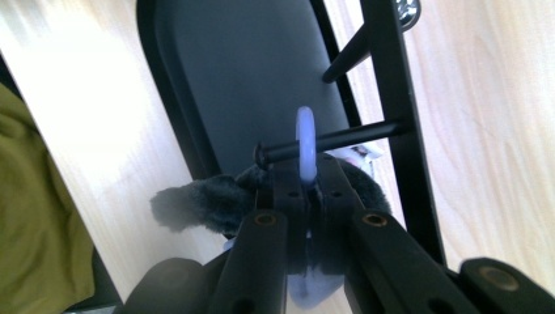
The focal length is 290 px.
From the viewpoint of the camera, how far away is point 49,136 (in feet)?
0.949

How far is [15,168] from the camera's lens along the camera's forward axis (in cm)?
34.6

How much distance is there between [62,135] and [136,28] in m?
0.135

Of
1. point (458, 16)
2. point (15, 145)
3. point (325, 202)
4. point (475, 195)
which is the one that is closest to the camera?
point (325, 202)

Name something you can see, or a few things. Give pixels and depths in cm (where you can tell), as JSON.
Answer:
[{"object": "peg", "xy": [327, 143], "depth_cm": 10.2}, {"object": "black stand", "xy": [398, 124]}, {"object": "small grey plush toy", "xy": [216, 199]}]

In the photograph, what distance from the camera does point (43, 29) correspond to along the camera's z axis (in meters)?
0.270

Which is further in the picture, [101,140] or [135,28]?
[101,140]

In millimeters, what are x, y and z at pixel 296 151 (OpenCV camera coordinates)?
(7, -2, 104)

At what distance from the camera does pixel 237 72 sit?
26.0 cm

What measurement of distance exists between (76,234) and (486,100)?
19.32 inches

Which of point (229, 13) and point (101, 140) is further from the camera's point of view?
point (101, 140)

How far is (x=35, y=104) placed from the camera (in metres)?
0.284

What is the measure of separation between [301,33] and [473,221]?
0.241 m

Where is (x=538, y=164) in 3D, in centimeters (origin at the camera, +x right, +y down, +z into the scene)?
(23.9, 0.7, 25.8)

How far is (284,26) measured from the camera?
25.0 centimetres

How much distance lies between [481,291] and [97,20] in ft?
1.089

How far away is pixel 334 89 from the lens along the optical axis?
0.255 metres

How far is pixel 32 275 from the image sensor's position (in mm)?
364
